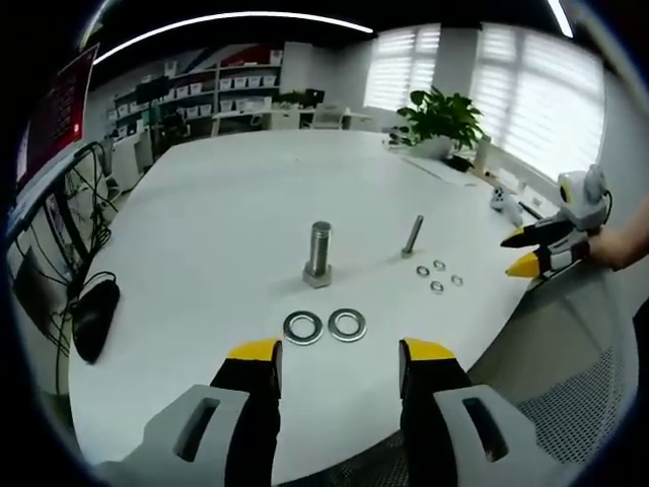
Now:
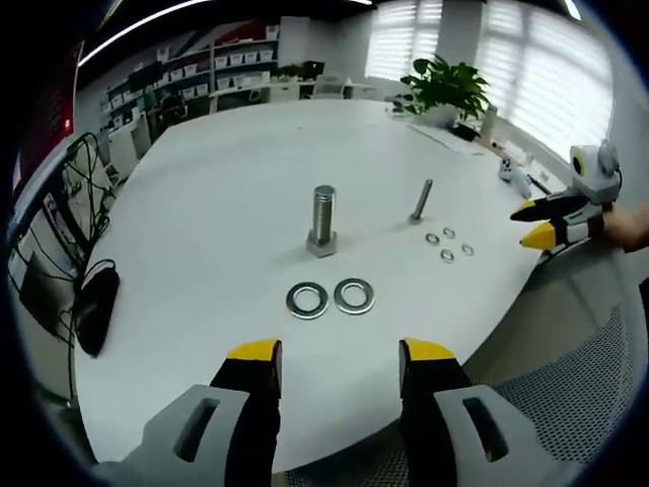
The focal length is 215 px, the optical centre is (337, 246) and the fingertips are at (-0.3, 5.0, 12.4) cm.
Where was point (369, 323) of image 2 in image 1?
[361, 349]
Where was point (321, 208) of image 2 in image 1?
[318, 243]
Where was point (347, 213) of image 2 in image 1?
[342, 246]
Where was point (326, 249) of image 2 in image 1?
[321, 280]
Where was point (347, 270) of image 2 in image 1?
[341, 301]
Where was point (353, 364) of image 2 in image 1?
[347, 386]
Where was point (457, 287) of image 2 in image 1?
[446, 316]
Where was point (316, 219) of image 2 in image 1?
[313, 253]
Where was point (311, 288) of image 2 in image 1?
[306, 317]
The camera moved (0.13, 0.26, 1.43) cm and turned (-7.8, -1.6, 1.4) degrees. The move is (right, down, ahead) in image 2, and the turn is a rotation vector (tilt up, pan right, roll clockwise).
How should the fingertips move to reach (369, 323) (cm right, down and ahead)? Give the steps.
Match in image 1: (361, 349)
Lens distortion: small
Without the rotation = (361, 349) rotated by (7.8, 1.6, -1.4) degrees = (368, 315)
Disparity in y = 315 - 323 = -8 px, too small to triangulate
Depth by eye ≈ 17.1 cm
Right of the camera ≈ 2.7 cm
Down from the camera ≈ 6.4 cm
Offset = (right, down, depth) - fingertips = (2.7, 6.4, 17.1) - (-0.3, 5.0, 12.4) = (3.0, 1.4, 4.7) cm
If I closed now, would that point be between the fingertips? no
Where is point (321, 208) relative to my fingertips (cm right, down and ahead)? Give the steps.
Match in image 1: (318, 243)
Lens distortion: small
Without the rotation = (318, 243) rotated by (7.8, 1.6, -1.4) degrees = (323, 214)
Disparity in y = 214 - 208 = 6 px, too small to triangulate
Depth by eye ≈ 18.3 cm
Right of the camera = (x - centre x) · depth / focal length = (321 - 337) · 18.3 / 215 = -1.4 cm
Down from the camera = (y - centre y) · depth / focal length = (208 - 246) · 18.3 / 215 = -3.2 cm
Offset = (right, down, depth) - fingertips = (-1.4, -3.2, 18.3) - (-0.3, 5.0, 12.4) = (-1.1, -8.2, 5.9) cm
If I closed now, would that point be between the fingertips? no
